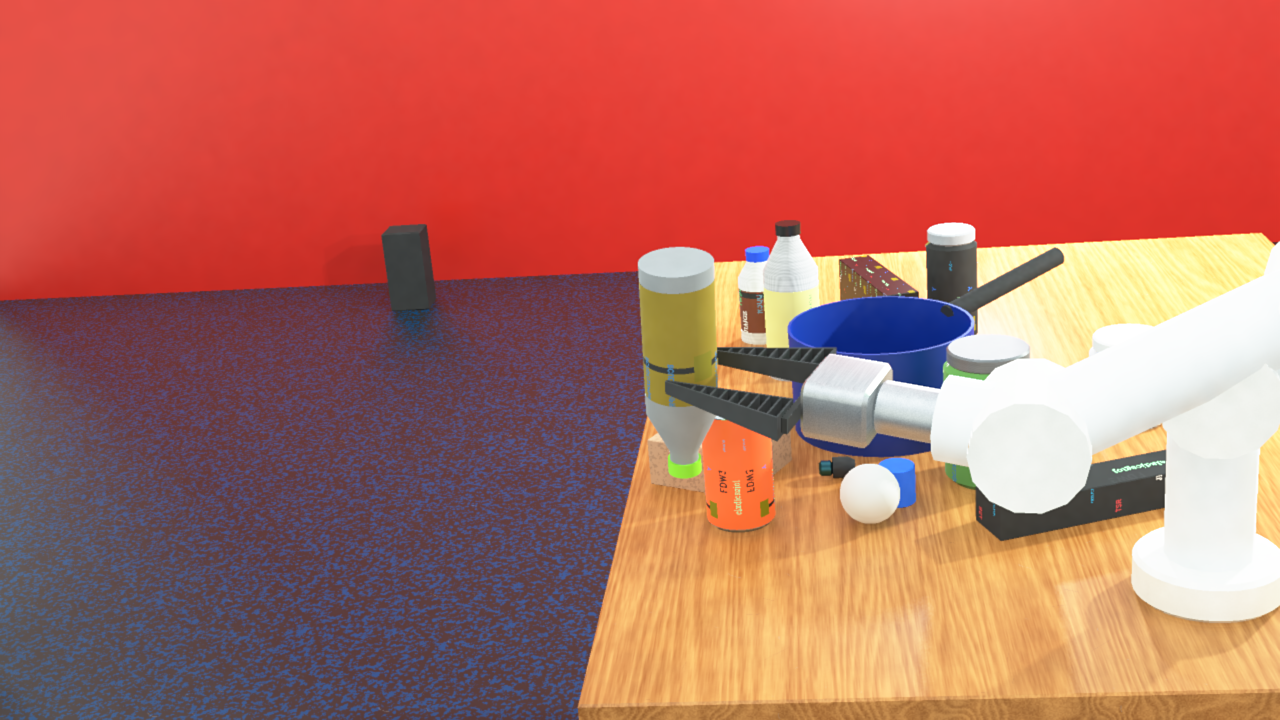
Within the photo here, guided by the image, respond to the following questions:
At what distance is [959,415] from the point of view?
1228 mm

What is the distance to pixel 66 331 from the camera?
451.6 cm

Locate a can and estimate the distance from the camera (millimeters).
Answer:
(738, 477), 1472 millimeters

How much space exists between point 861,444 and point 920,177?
10.713 feet

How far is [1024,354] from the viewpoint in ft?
4.923

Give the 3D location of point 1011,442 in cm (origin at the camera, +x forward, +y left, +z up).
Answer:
(119.2, -28.3, -6.3)

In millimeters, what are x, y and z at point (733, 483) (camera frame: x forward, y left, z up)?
(1474, -88, -116)

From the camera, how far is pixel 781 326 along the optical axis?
185.5 centimetres

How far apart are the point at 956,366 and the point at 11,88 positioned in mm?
3921

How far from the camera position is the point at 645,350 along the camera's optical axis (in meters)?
1.346

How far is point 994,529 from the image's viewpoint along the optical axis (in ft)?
4.725

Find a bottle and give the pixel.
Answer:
(678, 347)

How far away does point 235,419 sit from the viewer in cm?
369.7

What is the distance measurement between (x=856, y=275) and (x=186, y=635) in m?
1.418

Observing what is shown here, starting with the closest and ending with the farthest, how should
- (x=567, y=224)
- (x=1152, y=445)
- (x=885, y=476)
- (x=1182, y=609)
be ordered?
1. (x=1182, y=609)
2. (x=885, y=476)
3. (x=1152, y=445)
4. (x=567, y=224)

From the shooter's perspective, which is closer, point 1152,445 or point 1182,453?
point 1182,453

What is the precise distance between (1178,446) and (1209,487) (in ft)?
0.131

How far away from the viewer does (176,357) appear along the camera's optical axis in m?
4.194

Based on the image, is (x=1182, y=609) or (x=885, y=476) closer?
(x=1182, y=609)
